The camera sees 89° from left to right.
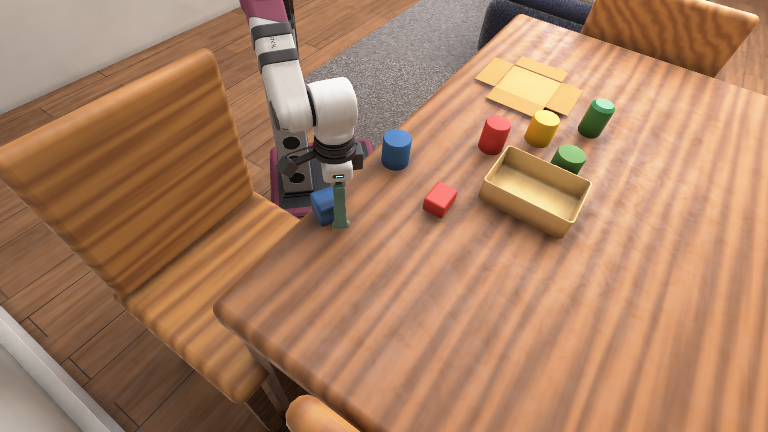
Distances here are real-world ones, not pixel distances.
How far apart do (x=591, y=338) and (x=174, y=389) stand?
1219mm

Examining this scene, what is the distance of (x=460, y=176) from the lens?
2.752 feet

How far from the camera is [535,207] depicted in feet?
2.392

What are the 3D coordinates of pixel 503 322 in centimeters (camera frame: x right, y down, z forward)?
(19.4, 17.3, 63.8)

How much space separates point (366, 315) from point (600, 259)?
446 millimetres

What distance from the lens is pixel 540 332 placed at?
0.631m

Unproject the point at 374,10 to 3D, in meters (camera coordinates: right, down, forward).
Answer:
(-0.071, -1.535, 2.938)

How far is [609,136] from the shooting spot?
956 mm

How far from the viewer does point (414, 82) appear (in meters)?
2.364

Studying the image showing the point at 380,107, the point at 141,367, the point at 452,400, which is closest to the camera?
the point at 452,400

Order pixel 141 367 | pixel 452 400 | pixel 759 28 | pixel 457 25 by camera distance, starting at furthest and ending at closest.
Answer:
pixel 759 28, pixel 457 25, pixel 141 367, pixel 452 400

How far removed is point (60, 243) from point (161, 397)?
0.799m

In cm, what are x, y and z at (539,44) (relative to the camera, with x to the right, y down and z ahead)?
(48.1, -53.1, 121.8)

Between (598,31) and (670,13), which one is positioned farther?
(598,31)

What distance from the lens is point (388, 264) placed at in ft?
2.270

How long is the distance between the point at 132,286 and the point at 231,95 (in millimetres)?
1557

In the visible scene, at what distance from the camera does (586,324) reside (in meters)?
0.645

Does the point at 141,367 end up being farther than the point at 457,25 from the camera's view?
No

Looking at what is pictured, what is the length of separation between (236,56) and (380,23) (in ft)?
3.423

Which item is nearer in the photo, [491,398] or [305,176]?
[491,398]

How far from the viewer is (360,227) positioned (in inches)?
29.06

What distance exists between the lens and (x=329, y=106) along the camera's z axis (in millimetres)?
537

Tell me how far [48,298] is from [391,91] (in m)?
1.834
